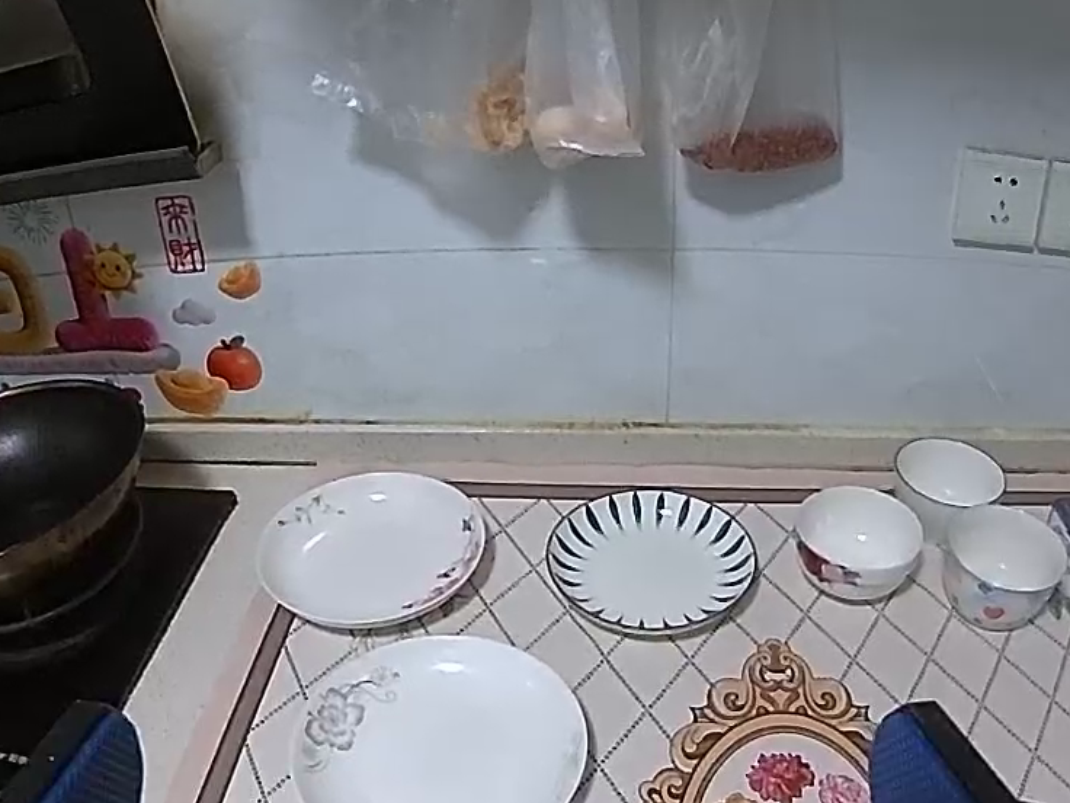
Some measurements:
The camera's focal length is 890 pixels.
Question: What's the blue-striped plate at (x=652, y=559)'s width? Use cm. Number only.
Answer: 19.3

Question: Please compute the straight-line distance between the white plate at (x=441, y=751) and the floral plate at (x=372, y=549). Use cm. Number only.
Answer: 24.8

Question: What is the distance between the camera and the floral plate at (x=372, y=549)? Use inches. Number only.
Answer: 32.4

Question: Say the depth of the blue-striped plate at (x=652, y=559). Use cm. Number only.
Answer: 78.8

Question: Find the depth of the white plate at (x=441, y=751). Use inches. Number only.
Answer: 24.6

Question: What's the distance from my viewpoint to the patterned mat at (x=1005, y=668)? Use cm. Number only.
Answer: 63.6

